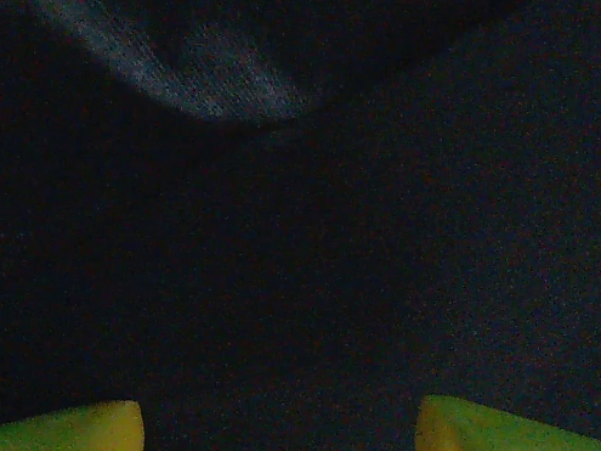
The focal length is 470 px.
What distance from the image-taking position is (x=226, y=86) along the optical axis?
0.07 m

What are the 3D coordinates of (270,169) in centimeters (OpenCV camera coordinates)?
(-0.5, -0.9, 8.1)

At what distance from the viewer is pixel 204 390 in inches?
3.72

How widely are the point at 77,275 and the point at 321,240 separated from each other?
45 mm

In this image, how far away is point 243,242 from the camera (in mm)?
85

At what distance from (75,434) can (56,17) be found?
0.06 metres

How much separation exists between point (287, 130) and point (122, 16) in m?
0.03

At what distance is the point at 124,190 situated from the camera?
7.1 centimetres

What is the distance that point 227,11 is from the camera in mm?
65

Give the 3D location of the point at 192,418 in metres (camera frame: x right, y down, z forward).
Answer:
(-0.023, 0.040, 0.096)

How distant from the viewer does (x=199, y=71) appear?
0.07 metres

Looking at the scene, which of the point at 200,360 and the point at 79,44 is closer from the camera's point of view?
the point at 79,44

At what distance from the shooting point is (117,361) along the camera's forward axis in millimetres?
84

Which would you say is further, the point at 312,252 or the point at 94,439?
the point at 312,252

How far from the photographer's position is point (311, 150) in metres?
0.08

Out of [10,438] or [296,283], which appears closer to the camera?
[10,438]

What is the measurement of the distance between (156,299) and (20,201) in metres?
0.03

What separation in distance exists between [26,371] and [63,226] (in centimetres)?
2.9

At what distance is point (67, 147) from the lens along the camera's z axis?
64 millimetres

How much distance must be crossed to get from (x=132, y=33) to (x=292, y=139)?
0.100ft

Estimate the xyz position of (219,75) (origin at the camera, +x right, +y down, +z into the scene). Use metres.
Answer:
(-0.012, -0.022, 0.068)
